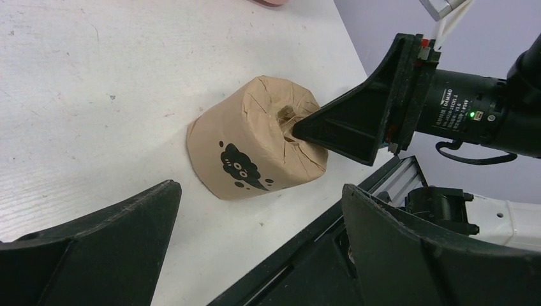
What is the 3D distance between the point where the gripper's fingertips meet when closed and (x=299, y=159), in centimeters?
9.7

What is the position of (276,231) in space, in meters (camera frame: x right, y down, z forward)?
(0.010, 0.094, 0.349)

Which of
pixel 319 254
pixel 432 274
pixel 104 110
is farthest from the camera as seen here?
pixel 319 254

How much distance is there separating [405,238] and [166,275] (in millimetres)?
234

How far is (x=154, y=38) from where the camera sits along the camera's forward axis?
0.313 metres

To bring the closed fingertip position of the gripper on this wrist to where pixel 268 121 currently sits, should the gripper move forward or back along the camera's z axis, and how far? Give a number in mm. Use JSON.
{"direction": "forward", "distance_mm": 80}

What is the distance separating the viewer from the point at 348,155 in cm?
23.6

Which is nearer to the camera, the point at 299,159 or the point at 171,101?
the point at 299,159

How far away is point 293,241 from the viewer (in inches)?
14.27

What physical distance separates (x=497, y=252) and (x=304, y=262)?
331mm

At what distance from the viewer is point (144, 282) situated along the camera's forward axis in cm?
11.0

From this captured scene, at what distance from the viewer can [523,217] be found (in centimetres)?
34.1

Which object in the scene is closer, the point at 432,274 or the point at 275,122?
the point at 432,274

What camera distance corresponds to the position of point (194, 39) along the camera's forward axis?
0.350 m

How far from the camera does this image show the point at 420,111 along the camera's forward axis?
21.7 centimetres

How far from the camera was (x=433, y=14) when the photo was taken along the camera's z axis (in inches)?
8.52

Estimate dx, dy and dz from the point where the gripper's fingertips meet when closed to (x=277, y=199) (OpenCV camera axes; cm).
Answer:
(1.7, 4.0, 21.6)

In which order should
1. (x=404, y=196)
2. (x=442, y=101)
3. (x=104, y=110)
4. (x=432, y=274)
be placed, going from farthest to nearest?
1. (x=404, y=196)
2. (x=104, y=110)
3. (x=442, y=101)
4. (x=432, y=274)

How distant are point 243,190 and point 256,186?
0.020 m

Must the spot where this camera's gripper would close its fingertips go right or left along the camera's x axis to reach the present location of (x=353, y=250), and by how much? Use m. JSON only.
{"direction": "right", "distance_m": 0.044}

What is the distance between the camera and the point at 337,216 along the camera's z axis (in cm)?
43.7

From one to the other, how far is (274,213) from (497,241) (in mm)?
280

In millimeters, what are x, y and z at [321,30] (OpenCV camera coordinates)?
(109, -265, 576)

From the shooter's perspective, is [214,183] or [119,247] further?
[214,183]

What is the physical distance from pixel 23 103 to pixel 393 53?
0.945 ft

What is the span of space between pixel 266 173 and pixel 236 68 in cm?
20.8

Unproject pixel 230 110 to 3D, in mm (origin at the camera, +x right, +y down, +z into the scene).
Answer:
(-32, -38, 229)
